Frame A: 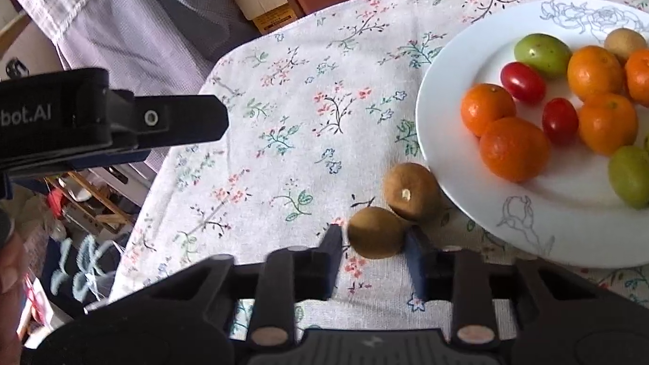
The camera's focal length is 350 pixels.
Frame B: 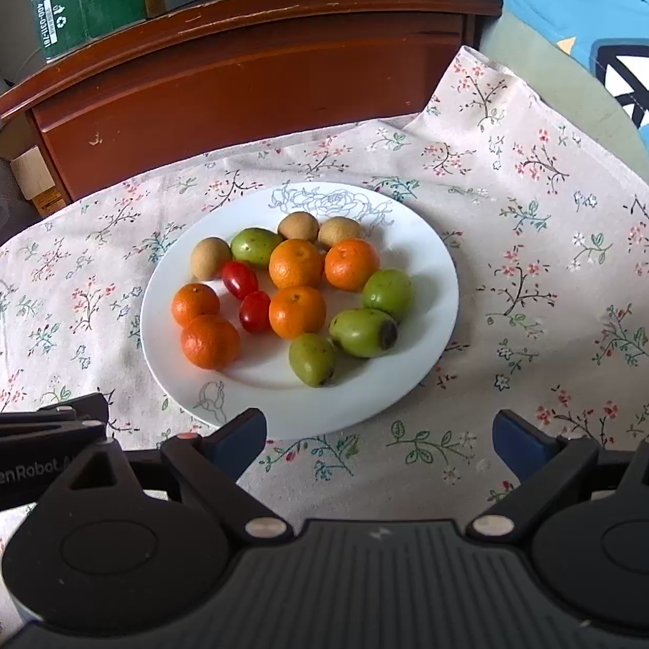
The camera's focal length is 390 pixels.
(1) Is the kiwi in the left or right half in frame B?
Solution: Left
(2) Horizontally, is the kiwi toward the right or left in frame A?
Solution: Right
